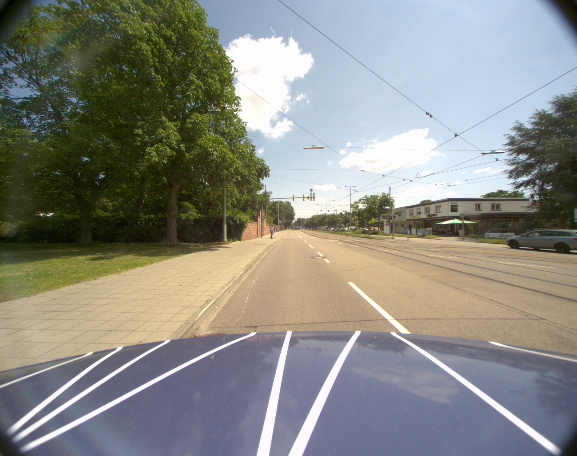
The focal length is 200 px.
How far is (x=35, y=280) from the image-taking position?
5.44 m

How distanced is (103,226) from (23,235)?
6.19 metres

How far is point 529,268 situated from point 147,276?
13214 millimetres

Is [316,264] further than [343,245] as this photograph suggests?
No

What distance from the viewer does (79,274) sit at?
20.9ft

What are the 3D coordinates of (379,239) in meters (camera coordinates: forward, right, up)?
(23.66, 10.46, -1.04)

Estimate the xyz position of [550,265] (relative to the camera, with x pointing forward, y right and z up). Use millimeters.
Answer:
(7982, 10284, -1394)

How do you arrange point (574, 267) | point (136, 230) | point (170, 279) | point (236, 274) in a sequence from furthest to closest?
point (136, 230)
point (574, 267)
point (236, 274)
point (170, 279)

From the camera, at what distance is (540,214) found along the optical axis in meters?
27.5

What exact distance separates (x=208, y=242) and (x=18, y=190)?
10.3 meters

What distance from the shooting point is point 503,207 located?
121ft

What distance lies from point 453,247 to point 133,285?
727 inches

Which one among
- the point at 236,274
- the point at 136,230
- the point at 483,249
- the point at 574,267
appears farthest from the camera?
the point at 136,230

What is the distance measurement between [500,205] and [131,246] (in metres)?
54.9

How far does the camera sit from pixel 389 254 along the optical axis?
1121 cm

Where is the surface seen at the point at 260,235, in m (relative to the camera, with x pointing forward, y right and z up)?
(29.17, -4.15, -0.73)

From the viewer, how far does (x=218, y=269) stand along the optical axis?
7560 mm

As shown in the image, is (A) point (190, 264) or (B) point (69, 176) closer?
(A) point (190, 264)

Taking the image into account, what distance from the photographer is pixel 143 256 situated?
10.1m

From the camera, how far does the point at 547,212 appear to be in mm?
27535

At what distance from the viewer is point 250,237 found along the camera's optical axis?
22.6 meters

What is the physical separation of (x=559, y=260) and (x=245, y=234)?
20097 mm

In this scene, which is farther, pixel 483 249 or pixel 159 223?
pixel 159 223
